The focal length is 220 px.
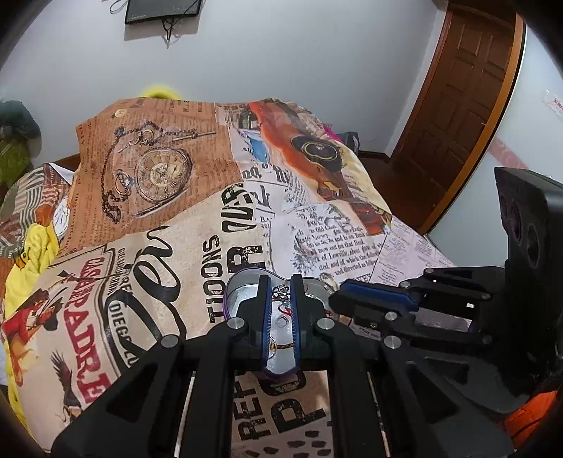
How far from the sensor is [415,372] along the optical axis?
5.0 centimetres

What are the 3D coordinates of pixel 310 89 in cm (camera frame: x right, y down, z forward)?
(19.2, -93.8, 125.9)

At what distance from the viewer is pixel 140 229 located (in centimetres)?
31.8

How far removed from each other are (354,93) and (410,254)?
1587 millimetres

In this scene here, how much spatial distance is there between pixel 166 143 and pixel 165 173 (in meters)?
0.076

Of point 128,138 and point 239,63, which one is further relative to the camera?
point 239,63

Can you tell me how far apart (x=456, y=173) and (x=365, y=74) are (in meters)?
1.071

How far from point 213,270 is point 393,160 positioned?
7.280ft

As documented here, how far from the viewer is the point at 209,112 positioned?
568 millimetres

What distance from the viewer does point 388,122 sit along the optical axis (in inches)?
67.54

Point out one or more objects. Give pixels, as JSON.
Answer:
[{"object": "brown door", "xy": [457, 105]}, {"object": "dark screen", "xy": [162, 11]}]

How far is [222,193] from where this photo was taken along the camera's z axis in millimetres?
322

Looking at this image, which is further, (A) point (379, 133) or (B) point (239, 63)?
(A) point (379, 133)

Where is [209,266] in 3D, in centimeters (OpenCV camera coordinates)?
(-7.3, 3.9, 20.7)

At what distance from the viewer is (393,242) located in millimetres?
296

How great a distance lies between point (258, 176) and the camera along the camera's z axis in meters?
0.353

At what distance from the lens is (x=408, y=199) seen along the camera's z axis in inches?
64.59

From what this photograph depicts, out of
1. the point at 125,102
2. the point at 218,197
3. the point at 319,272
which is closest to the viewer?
the point at 319,272
